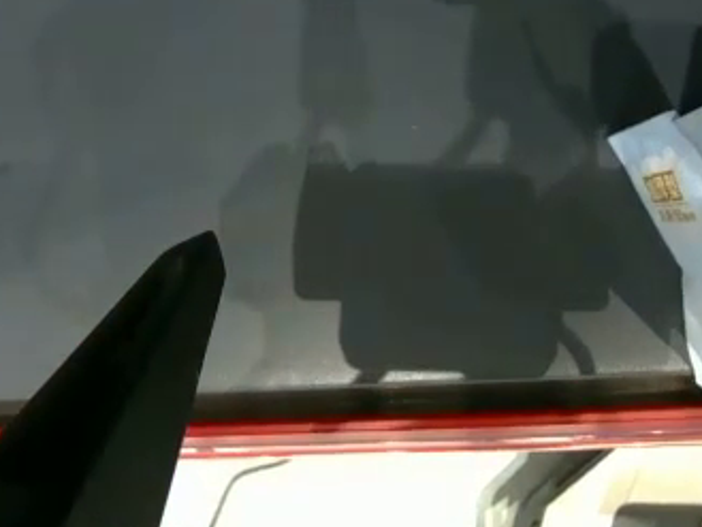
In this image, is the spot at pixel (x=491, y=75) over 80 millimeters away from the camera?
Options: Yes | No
Yes
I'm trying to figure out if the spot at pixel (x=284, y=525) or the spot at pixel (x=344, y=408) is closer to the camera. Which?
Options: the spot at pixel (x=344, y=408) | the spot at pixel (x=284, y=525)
the spot at pixel (x=344, y=408)
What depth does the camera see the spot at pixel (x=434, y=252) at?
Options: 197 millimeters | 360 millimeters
197 millimeters
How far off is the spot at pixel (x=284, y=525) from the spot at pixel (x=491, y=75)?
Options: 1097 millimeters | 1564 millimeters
1097 millimeters
